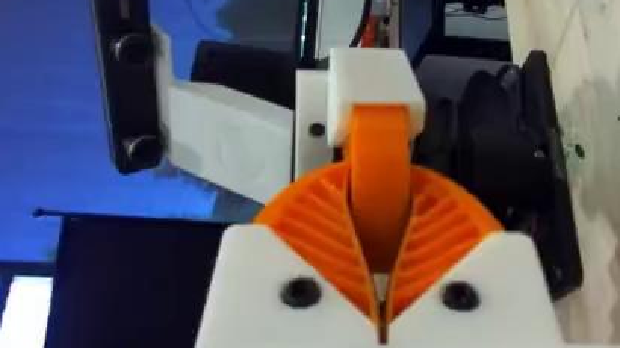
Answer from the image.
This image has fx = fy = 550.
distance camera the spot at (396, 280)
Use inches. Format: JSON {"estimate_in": 5.9}
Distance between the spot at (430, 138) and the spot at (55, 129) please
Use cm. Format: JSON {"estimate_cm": 256.5}
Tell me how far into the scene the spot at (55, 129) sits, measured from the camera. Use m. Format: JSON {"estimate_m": 2.595}
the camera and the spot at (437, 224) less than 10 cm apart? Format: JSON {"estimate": false}
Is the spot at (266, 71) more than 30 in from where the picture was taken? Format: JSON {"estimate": false}
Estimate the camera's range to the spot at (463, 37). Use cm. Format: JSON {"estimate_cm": 259.7}
